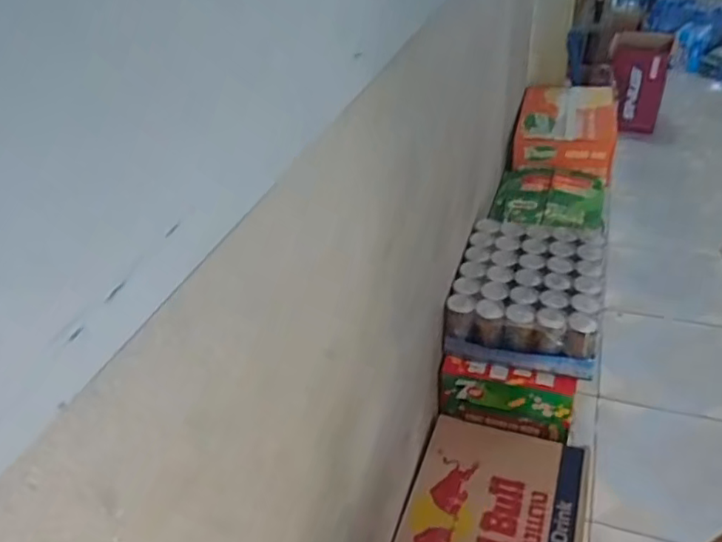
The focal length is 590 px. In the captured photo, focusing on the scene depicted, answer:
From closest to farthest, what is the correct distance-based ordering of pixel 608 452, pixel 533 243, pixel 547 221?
pixel 533 243 → pixel 547 221 → pixel 608 452

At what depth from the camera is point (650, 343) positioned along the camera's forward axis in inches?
72.41

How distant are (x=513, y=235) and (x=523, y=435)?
1.306ft

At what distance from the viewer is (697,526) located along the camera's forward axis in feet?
4.618

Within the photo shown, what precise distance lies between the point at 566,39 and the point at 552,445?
4.914 feet

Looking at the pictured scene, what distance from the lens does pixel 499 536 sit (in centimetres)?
91.0

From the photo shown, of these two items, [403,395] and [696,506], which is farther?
[696,506]

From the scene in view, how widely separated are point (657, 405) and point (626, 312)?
343 millimetres

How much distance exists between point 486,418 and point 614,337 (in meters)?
0.923

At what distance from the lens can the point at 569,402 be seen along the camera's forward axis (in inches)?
40.51

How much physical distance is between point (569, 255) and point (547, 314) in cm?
18.5

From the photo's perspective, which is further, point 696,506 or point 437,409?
point 696,506

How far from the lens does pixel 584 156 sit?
1549 mm

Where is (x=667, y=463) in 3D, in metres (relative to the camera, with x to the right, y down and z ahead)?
(0.798, 0.499, 1.536)

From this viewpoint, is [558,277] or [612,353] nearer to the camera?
[558,277]

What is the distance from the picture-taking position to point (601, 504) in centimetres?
145.2

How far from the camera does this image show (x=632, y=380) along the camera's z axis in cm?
172.0

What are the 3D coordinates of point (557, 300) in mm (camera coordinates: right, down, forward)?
(347, 53, 1042)

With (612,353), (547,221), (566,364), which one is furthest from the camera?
(612,353)

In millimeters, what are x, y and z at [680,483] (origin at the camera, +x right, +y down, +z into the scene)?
(811, 539, 1496)

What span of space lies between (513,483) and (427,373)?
0.232 meters

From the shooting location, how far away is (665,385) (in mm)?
1698

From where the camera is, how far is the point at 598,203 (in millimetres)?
1456
